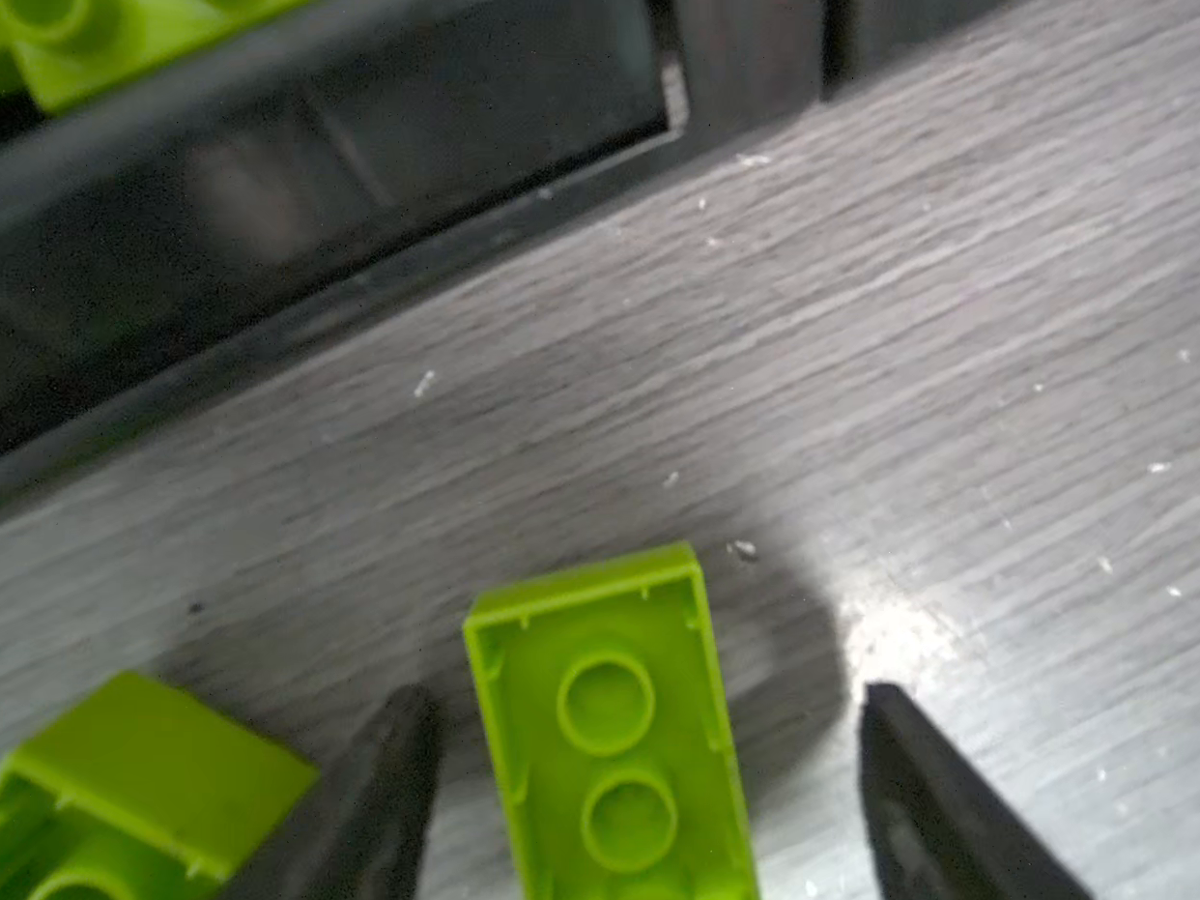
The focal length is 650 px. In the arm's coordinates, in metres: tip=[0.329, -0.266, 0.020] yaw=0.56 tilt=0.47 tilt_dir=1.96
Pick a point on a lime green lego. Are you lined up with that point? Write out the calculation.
Lime green lego: pixel (614, 747)
Spot straight below the gripper: (635, 727)
Offset right in the picture ≈ -0.005 m
Offset up in the picture ≈ 0.004 m
Picture right, in the arm's axes = (cos(yaw), sin(yaw)) = (cos(0.56), sin(0.56)) = (0.847, 0.531)
Picture up, in the arm's axes = (-sin(yaw), cos(yaw)) = (-0.531, 0.847)
Move = offset right * picture right + offset up * picture up = -0.005 * (0.847, 0.531) + 0.004 * (-0.531, 0.847) = (-0.006, 0.001) m
Target = tip + move = (0.329, -0.266) + (-0.006, 0.001) = (0.323, -0.265) m
Distance to move = sqrt((-0.006)^2 + 0.001^2) = 0.006 m
Lined up (within 0.02 m)? 0.006 < 0.02, so yes
